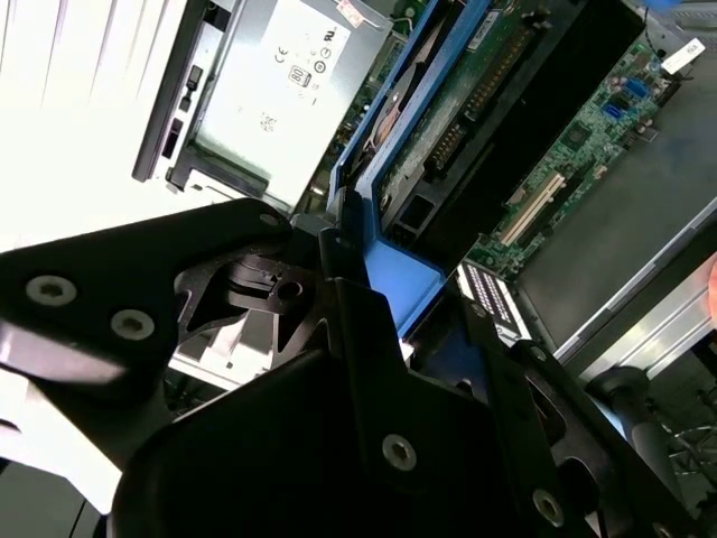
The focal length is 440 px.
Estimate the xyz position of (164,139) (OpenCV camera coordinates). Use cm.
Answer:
(-11.8, -7.8, 26.9)

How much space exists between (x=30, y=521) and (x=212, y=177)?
4.140 ft

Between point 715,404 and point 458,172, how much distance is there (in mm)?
2031

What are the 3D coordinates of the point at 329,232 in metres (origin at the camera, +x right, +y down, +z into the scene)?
(-0.007, -0.009, 0.120)

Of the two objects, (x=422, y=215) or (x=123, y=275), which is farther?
(x=422, y=215)

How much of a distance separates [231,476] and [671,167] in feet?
1.33

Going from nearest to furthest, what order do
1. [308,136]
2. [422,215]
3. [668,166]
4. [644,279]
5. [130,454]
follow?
[130,454], [422,215], [308,136], [644,279], [668,166]

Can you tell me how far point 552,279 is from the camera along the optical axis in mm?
416

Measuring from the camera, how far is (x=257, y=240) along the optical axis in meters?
0.10

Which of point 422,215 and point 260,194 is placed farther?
point 260,194

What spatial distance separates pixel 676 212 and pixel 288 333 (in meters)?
0.32

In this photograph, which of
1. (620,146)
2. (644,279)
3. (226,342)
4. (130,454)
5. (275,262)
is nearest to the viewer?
(130,454)

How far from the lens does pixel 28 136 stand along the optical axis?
0.43 metres

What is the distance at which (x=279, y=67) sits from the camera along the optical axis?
0.840ft

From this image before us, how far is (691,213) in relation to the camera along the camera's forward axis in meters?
0.29

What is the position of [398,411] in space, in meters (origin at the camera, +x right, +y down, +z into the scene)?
(0.007, 0.024, 0.073)

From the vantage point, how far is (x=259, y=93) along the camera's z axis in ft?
0.86

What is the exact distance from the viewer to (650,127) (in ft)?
1.30

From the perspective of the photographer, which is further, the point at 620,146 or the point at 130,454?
the point at 620,146

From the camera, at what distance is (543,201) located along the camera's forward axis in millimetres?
430

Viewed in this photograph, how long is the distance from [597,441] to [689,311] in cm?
54.6

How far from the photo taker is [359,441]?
0.213 feet

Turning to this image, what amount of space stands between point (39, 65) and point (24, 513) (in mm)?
1171
